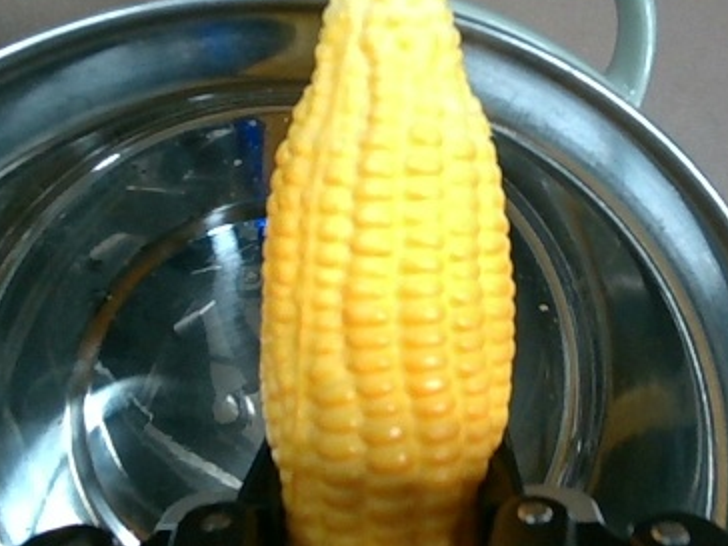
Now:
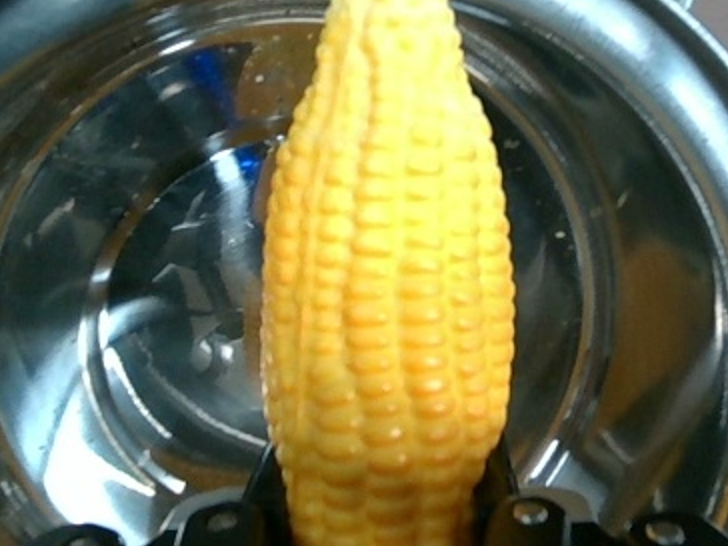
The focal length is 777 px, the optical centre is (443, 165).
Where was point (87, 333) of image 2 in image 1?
[71, 417]
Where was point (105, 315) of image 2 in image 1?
[90, 397]
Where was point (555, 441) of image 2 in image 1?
hidden
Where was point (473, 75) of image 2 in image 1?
hidden
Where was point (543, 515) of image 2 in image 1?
on the gripper
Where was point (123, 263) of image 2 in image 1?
[109, 344]
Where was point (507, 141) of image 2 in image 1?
hidden
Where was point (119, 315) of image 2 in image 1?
[106, 395]
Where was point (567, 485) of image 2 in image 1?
out of view
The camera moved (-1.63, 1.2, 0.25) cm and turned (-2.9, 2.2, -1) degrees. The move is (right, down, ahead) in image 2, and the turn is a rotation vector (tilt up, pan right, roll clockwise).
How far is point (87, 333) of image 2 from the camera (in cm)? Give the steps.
Same point in image 1: (71, 417)
Lens distortion: small
Corrected for the turn = (71, 417) rotated by (2.9, -2.2, 1) degrees = (35, 372)
Shift in x = 35 - 87 = -52 px
Pixels from centre = 35 - 443 = -408 px
Depth = (focal length · move right - pixels from centre · move ahead) / shift = (777 · (-1.63) - (-408) · 0.25) / (-52) = (-1266.51 - (-102)) / (-52) = -1164.51 / (-52) = 22.4 cm
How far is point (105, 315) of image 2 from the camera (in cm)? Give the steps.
Same point in image 1: (90, 397)
Lens distortion: small
Corrected for the turn = (90, 397) rotated by (2.9, -2.2, 1) degrees = (55, 352)
Shift in x = 55 - 105 = -50 px
Pixels from centre = 55 - 443 = -388 px
Depth = (focal length · move right - pixels from centre · move ahead) / shift = (777 · (-1.63) - (-388) · 0.25) / (-50) = (-1266.51 - (-97)) / (-50) = -1169.51 / (-50) = 23.4 cm
